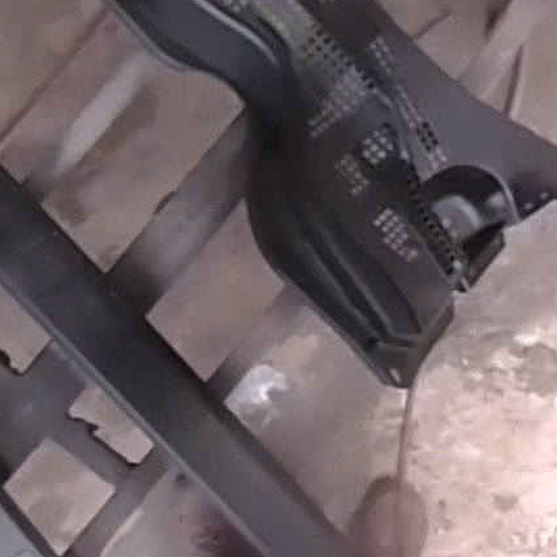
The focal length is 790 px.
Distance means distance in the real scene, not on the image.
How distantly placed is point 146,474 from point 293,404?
1.816ft

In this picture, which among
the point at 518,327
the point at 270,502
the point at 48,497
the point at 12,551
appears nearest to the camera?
the point at 12,551

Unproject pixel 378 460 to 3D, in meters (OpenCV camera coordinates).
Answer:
(0.156, 0.285, 1.232)

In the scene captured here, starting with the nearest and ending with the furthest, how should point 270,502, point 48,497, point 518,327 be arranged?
point 270,502 → point 48,497 → point 518,327

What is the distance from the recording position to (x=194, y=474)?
68.7 cm

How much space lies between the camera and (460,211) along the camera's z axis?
2.608ft

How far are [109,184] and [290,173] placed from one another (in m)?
0.541

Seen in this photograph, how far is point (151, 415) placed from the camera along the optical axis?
67.8cm

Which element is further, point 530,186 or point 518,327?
point 518,327

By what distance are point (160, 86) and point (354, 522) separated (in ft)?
2.367

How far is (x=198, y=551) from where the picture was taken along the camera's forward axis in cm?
119.2

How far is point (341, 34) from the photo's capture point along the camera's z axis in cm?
74.9

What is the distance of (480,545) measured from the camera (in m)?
1.209

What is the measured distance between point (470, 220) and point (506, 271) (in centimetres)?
51.1

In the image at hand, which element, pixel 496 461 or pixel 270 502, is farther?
pixel 496 461

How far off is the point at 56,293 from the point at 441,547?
838 mm

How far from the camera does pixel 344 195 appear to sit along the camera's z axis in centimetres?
71.7

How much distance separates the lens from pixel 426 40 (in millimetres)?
1285

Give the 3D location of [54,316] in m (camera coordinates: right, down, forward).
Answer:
(-0.190, 0.032, 0.651)

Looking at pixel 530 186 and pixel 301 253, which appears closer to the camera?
pixel 301 253

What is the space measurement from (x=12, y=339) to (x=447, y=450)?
70.3 cm

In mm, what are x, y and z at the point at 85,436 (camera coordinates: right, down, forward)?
(-177, 144, 695)

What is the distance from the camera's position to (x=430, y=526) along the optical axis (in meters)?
1.243
